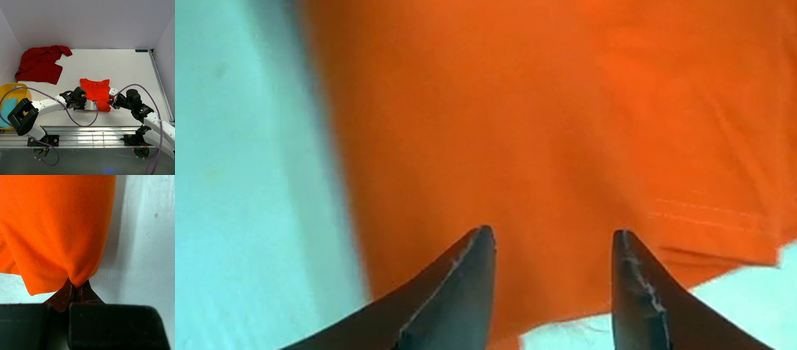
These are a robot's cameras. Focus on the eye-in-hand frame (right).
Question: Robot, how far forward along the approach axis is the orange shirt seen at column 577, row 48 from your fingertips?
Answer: 9 cm from the fingertips.

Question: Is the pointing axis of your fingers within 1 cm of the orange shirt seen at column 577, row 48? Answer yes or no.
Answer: No

